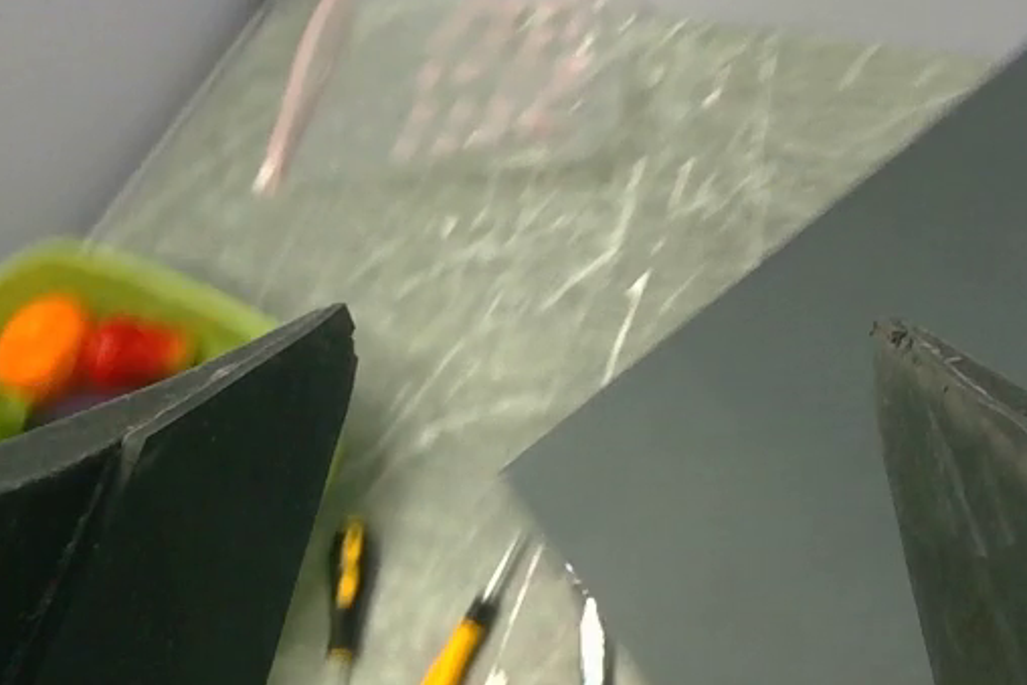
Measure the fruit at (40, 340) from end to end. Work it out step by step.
Real span ≈ 8.5 cm
Opposite edges: (19, 399), (58, 293)
Span in the image = √((58 - 19)² + (399 - 293)²) = 113 px
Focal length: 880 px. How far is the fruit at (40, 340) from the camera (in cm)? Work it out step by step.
Depth = focal length · real span / span in the image = 880 · 8.5 / 113 = 66.2 cm
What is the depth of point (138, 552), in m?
0.09
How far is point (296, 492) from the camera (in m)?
0.13
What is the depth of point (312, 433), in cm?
13.3
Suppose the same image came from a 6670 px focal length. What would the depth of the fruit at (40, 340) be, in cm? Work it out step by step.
Depth = focal length · real span / span in the image = 6670 · 8.5 / 113 = 501.7 cm
